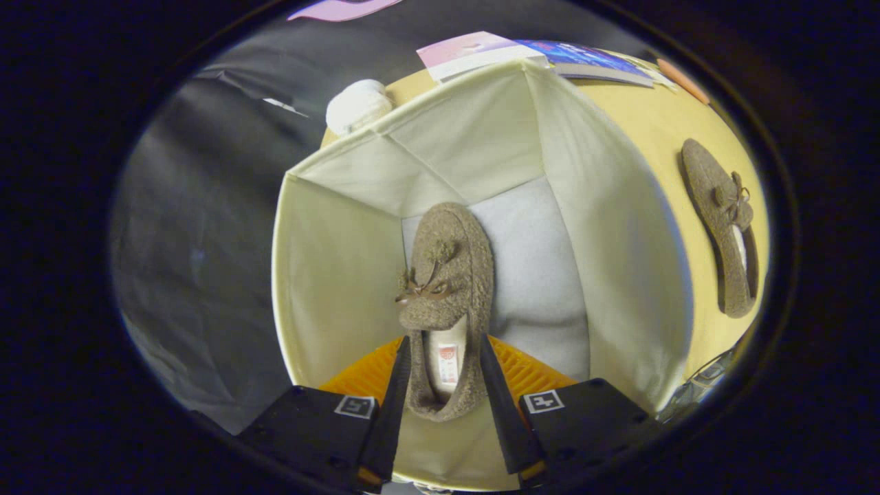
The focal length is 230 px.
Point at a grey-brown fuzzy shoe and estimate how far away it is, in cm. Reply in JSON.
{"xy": [447, 282], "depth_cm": 18.1}
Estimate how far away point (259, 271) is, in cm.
41.3
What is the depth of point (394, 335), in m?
0.207
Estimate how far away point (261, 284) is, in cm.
41.4
